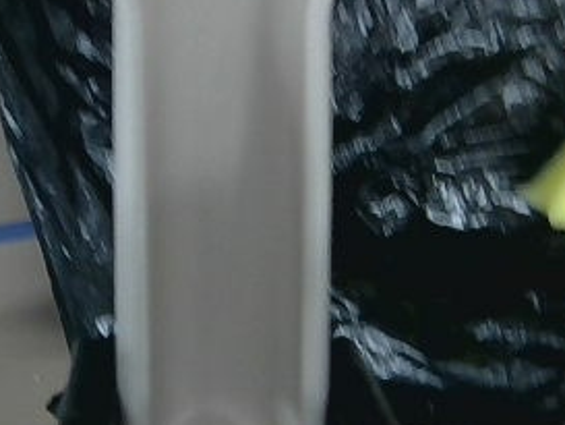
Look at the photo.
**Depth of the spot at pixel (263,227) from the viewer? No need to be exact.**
Maybe 15 cm.

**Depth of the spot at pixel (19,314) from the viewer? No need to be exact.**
Maybe 47 cm.

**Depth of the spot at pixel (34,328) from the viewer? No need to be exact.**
Maybe 47 cm.

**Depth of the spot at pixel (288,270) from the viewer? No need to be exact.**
Maybe 15 cm.

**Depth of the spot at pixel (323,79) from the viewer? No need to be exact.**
Maybe 15 cm.

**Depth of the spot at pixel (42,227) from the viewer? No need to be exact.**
Maybe 39 cm.

